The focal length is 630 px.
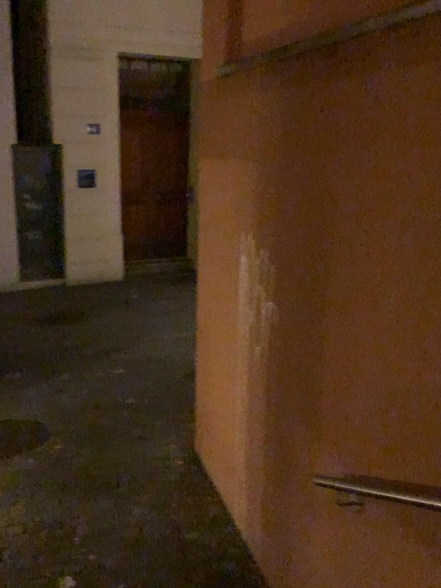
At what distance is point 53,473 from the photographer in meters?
4.08

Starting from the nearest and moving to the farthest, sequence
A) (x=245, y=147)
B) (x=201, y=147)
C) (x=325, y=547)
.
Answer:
(x=325, y=547) < (x=245, y=147) < (x=201, y=147)

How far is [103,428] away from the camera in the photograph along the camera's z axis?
4.72 m

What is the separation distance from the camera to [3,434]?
4.61m

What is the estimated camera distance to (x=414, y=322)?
1.83 meters

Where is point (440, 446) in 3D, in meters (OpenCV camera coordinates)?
(0.59, 0.41, 1.74)

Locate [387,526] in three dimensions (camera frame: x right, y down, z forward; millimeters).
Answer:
(527, 732, 2044)

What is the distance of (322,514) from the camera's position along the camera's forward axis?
2.47 meters

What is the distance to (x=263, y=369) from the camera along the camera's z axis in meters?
2.96

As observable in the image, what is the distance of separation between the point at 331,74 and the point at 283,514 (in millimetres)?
1854

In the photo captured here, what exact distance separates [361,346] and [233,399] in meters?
1.42

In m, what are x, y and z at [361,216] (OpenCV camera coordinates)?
(0.46, -0.26, 2.08)

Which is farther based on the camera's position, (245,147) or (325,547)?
(245,147)

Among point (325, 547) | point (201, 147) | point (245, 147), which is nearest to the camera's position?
point (325, 547)

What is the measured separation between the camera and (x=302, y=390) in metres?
2.59

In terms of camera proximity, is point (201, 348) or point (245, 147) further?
point (201, 348)

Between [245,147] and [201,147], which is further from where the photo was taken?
[201,147]

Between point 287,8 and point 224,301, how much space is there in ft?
5.09

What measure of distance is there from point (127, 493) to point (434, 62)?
307 cm

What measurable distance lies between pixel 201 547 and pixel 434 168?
2.47 metres

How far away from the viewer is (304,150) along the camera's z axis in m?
2.44

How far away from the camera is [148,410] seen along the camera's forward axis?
5.02 metres

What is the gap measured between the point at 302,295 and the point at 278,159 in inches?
23.6
